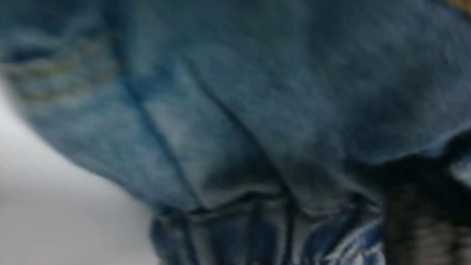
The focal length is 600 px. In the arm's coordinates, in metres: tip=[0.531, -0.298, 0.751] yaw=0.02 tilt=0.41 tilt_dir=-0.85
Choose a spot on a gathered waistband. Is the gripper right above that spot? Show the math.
Gathered waistband: at (259, 246)
Going straight down, the gripper lands at: (174, 198)
Error right in the image ≈ 0.018 m
Error up in the image ≈ -0.016 m
Image right, in the arm's axes = (cos(yaw), sin(yaw)) = (cos(0.02), sin(0.02)) = (1.000, 0.020)
Image up, in the arm's axes = (-sin(yaw), cos(yaw)) = (-0.020, 1.000)
Move = error right × image right + error up × image up = 0.018 × (1.000, 0.020) + (-0.016) × (-0.020, 1.000) = (0.018, -0.016) m
New position = tip + move = (0.531, -0.298) + (0.018, -0.016) = (0.549, -0.314) m
Length of the move = √(0.018² + (-0.016)²) = 0.024 m
Lined up (within 0.02 m)? 0.024 ≥ 0.02, so no
